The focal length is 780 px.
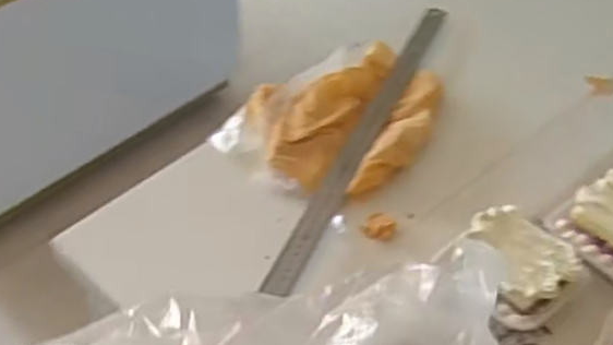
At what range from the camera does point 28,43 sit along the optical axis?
6.113 feet

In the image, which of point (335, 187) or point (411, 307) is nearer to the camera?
point (411, 307)

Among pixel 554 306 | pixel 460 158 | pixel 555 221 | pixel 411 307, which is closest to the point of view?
pixel 411 307

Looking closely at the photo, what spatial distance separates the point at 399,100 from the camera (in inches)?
33.76

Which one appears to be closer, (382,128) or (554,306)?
(554,306)

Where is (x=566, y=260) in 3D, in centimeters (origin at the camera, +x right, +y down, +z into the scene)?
(20.8, 7.1, 67.2)

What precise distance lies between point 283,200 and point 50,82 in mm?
1335

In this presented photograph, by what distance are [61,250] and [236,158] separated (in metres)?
0.205

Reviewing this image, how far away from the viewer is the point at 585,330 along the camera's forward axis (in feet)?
2.217

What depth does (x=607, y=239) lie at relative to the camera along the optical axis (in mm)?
701

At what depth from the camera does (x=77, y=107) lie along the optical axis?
2011 millimetres

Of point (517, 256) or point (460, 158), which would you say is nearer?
point (517, 256)

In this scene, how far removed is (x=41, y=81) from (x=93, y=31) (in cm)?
18.6

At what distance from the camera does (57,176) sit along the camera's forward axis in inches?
80.16

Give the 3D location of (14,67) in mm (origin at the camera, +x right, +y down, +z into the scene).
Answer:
(-726, -262, 1855)

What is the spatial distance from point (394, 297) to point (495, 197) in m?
0.560

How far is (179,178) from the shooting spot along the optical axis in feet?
2.663

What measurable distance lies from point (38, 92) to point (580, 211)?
60.50 inches

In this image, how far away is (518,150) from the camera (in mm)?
832

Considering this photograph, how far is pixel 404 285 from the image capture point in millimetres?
264

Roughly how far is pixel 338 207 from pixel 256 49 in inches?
73.76

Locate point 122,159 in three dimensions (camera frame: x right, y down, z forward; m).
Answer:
(-0.523, -0.035, 2.158)

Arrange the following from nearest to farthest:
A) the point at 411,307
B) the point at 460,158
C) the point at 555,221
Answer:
the point at 411,307 → the point at 555,221 → the point at 460,158
